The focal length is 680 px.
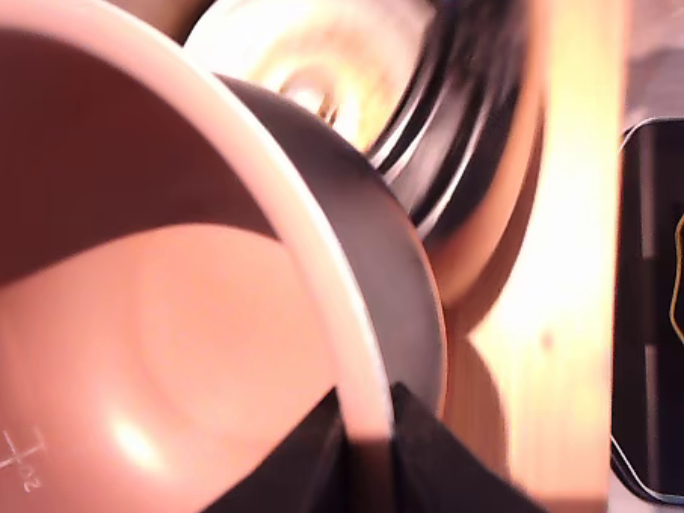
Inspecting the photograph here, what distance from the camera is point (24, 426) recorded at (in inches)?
7.78

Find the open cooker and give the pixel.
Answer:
[455, 112]

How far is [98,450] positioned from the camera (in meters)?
0.20

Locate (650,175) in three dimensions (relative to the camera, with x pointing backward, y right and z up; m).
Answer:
(-1.003, 0.450, 0.118)

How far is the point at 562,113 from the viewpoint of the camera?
437 millimetres

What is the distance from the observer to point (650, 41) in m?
1.19

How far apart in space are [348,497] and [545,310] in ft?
1.06

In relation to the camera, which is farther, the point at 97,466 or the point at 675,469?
the point at 675,469

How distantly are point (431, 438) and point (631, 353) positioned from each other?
95.1 centimetres

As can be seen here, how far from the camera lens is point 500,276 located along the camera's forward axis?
426 mm

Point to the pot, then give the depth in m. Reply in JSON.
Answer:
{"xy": [76, 296], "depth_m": 0.202}

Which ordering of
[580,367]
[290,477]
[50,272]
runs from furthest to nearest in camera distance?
[580,367] > [50,272] > [290,477]

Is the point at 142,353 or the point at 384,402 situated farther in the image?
the point at 142,353

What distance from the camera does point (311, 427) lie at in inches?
4.36

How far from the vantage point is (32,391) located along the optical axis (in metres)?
0.20

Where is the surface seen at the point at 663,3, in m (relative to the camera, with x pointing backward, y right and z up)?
(-1.196, 0.561, 0.442)

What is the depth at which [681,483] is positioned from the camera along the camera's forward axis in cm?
92.7
